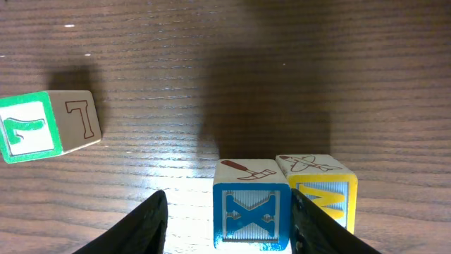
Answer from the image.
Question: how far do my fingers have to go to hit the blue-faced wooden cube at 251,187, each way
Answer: Right by 1.1 cm, then up by 1.2 cm, then forward by 0.0 cm.

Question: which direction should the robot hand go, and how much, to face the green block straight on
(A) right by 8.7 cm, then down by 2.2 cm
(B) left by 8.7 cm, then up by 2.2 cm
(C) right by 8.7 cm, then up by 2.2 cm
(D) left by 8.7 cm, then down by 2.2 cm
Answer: B

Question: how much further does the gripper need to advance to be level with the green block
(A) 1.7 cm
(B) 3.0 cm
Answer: A

